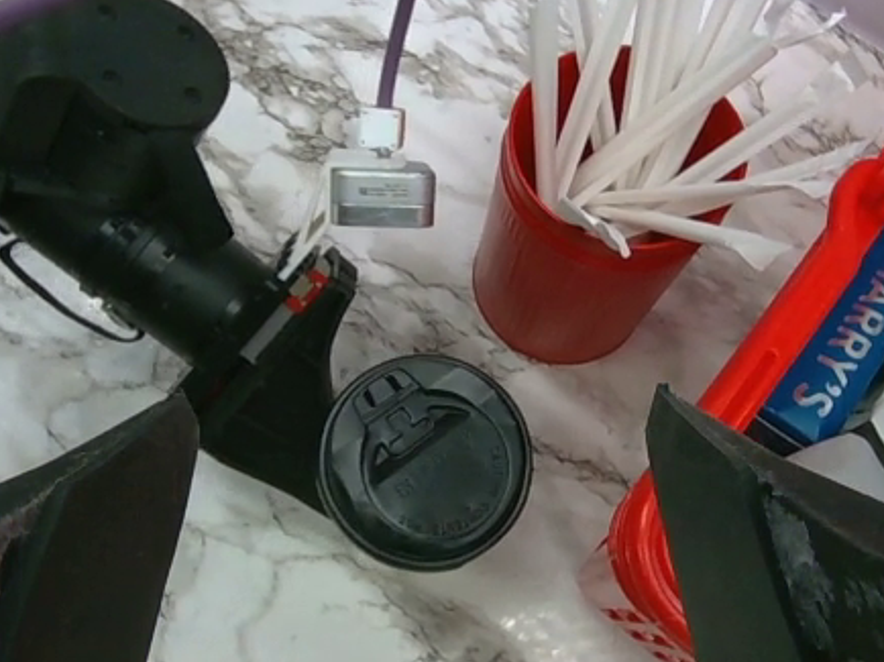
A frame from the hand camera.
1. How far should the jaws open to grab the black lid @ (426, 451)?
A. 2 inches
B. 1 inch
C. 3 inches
C
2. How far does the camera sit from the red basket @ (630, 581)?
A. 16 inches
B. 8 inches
B
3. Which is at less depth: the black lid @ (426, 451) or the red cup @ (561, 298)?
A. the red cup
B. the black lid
B
